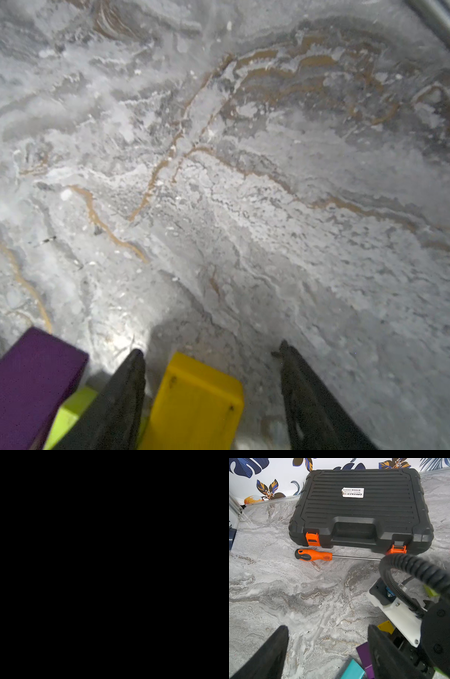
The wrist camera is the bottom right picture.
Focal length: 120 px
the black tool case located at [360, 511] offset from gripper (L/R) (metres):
0.089 to the right
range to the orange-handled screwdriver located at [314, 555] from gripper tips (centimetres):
27.1
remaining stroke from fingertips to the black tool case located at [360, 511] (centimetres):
29.5
